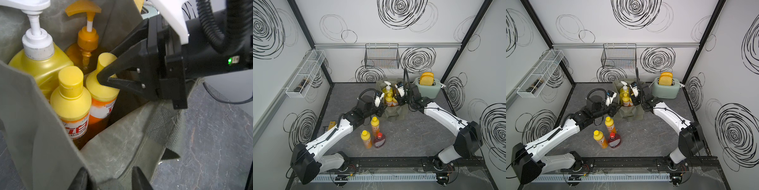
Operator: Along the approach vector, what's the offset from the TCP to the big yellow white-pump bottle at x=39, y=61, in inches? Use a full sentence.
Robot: For the fingertips to be even with the big yellow white-pump bottle at x=39, y=61, the arm must advance 4.5 in.
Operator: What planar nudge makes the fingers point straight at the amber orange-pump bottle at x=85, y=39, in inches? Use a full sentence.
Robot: Relative to where the gripper currently aims, the amber orange-pump bottle at x=85, y=39 lies 1.5 in to the left and 2.1 in up.
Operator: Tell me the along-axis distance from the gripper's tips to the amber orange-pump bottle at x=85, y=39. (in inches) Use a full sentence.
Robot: Depth-wise, along the approach, the amber orange-pump bottle at x=85, y=39 lies in front of the fingers by 7.0 in.
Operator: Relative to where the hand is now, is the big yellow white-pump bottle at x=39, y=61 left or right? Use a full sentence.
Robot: With the gripper as reference, the big yellow white-pump bottle at x=39, y=61 sits to the left.
